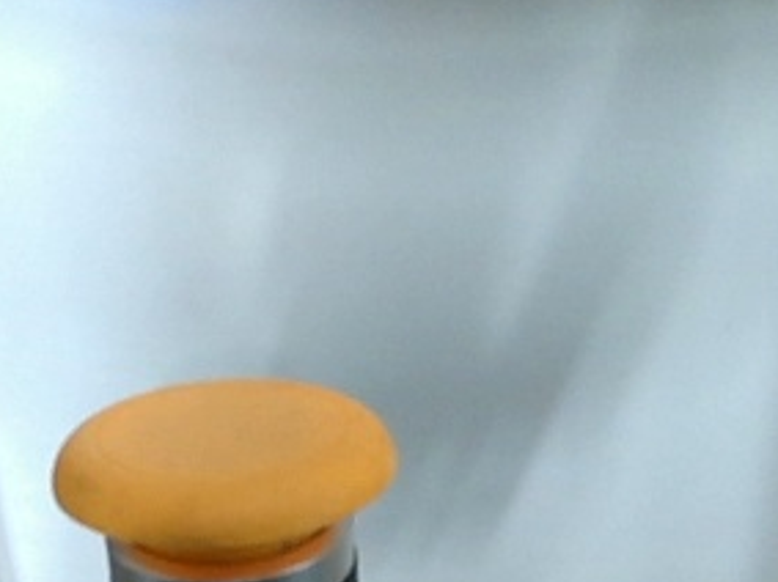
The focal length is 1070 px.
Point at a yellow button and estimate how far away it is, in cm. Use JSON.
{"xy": [226, 468], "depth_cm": 12.0}
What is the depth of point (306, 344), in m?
0.211
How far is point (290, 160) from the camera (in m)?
0.196
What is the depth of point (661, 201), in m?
0.205
